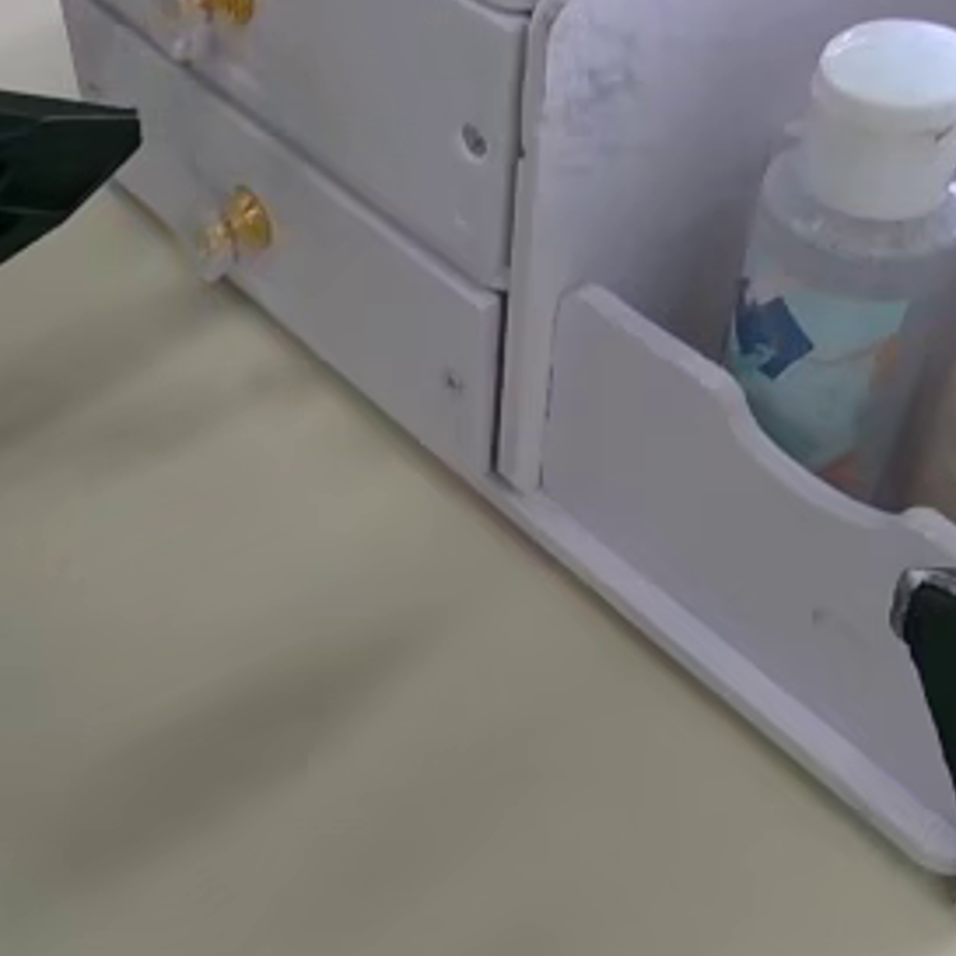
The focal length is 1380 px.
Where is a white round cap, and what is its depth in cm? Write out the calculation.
Position in the image: (894, 82)
Endpoints: (858, 214), (922, 21)
Span in the image = √((922 − 858)² + (214 − 21)²) = 203 px
Physical span ≈ 2.9 cm
Distance from the camera = focal length × physical span ÷ span in the image = 1380 × 2.9 ÷ 203 = 19.7 cm
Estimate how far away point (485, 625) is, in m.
0.266
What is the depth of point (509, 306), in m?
0.244
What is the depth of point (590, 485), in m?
0.254
